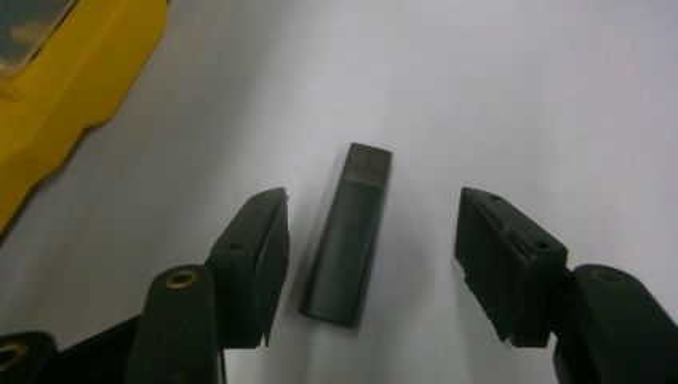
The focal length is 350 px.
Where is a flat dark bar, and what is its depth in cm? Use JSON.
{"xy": [347, 234], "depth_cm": 11.3}
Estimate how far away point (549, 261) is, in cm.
6.6
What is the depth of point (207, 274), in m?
0.064
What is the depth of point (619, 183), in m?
0.131
